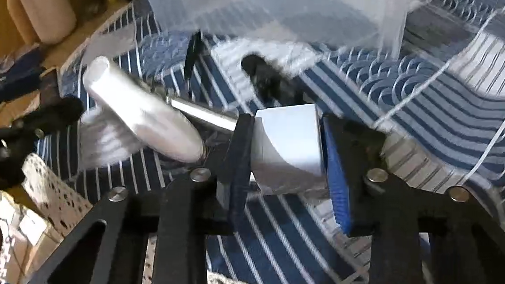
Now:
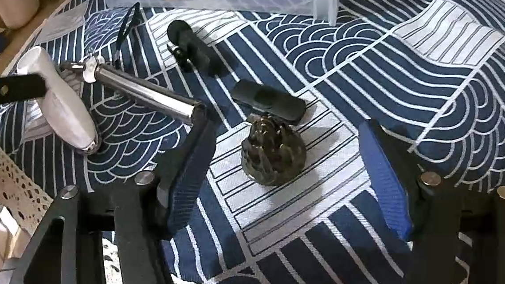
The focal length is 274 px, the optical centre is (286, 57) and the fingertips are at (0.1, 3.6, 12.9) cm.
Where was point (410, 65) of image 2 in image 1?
[465, 98]
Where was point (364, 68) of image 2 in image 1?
[428, 101]
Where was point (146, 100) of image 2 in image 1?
[227, 131]
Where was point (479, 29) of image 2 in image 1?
out of view
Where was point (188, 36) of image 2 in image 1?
[267, 70]
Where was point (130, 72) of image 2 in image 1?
[202, 102]
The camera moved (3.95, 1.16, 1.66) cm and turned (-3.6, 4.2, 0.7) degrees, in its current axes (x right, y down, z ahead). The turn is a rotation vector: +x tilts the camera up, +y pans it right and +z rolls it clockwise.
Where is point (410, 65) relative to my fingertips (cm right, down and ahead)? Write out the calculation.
Same point in image 1: (465, 98)
Lens distortion: too large to triangulate
Depth: about 16.4 cm
Right of the camera: about 8.0 cm
Down from the camera: about 0.5 cm
From the fingertips = (right, down, depth) - fingertips = (8.0, 0.5, 16.4) - (0.1, 3.6, 12.9) = (7.9, -3.1, 3.5) cm
Between the fingers? no
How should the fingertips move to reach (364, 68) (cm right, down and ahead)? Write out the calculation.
Same point in image 1: (428, 101)
Lens distortion: too large to triangulate
Depth: about 16.8 cm
Right of the camera = (x - centre x) * depth / focal length = (364 - 286) * 16.8 / 274 = 4.8 cm
Down from the camera = (y - centre y) * depth / focal length = (68 - 57) * 16.8 / 274 = 0.7 cm
From the fingertips = (right, down, depth) - fingertips = (4.8, 0.7, 16.8) - (0.1, 3.6, 12.9) = (4.7, -2.9, 3.9) cm
Between the fingers? no
